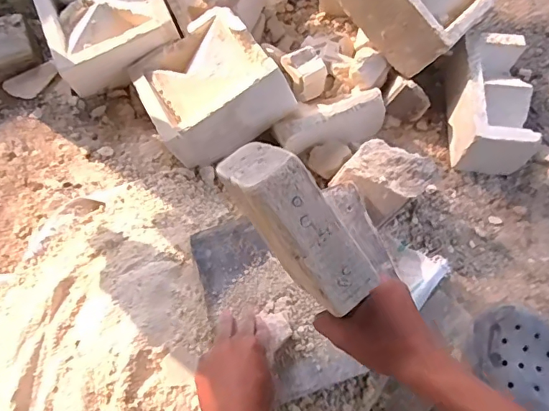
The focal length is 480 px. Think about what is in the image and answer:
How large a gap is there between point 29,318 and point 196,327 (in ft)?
0.698

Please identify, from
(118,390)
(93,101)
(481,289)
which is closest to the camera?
(118,390)

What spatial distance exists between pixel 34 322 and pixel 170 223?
0.698 feet

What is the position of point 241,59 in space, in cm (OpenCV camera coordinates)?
(-5.1, -22.6, 75.0)

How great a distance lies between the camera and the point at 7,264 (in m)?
0.722

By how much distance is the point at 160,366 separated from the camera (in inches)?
22.82

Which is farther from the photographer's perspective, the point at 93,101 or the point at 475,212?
the point at 93,101

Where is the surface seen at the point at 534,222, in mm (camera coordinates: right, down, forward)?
(392, 26, 731)

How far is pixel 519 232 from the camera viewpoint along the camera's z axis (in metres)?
0.722

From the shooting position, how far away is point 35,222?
72.0 centimetres

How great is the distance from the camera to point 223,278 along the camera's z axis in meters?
0.634

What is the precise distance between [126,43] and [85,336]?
1.465ft

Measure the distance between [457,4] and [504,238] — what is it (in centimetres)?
38.1

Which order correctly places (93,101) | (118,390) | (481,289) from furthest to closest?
(93,101), (481,289), (118,390)

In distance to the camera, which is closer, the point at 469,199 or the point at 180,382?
the point at 180,382

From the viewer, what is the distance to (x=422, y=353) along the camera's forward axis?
0.403 meters

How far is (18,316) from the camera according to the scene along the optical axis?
62.5 centimetres

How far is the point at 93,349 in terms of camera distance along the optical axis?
23.08 inches

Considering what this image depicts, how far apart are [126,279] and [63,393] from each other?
148mm

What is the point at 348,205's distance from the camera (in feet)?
2.190

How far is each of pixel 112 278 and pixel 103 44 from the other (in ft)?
1.239

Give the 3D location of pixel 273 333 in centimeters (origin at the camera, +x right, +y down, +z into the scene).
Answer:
(-0.1, 15.1, 57.3)

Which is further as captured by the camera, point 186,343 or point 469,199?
point 469,199
